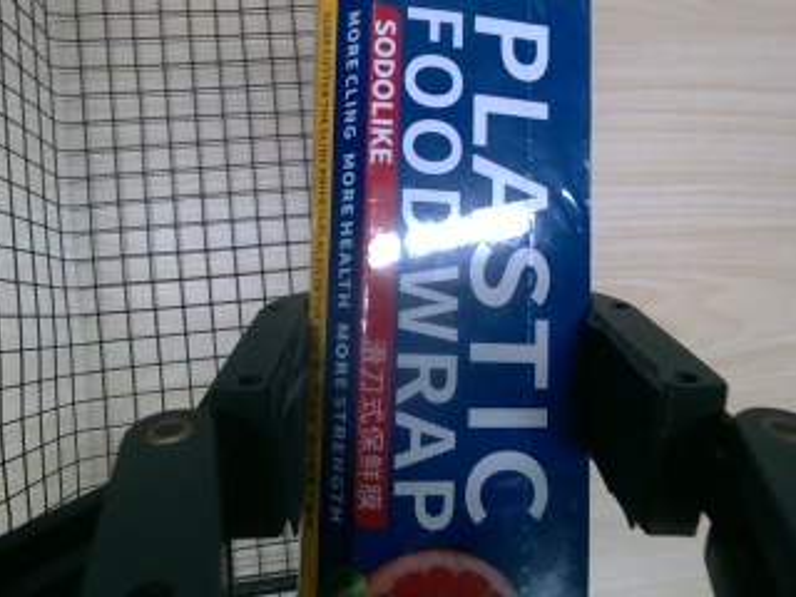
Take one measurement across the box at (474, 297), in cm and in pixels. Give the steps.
Physical size ≈ 4.8 cm
Endpoints: (311, 295), (587, 299)
Size in the image = √((587 - 311)² + (299 - 295)²) = 276 px
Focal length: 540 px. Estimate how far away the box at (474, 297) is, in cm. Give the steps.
Depth = focal length · physical size / size in the image = 540 · 4.8 / 276 = 9.4 cm
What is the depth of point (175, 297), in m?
0.257
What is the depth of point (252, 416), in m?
0.070
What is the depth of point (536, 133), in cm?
9.6
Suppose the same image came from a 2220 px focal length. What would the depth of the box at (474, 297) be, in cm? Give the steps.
Depth = focal length · physical size / size in the image = 2220 · 4.8 / 276 = 38.6 cm
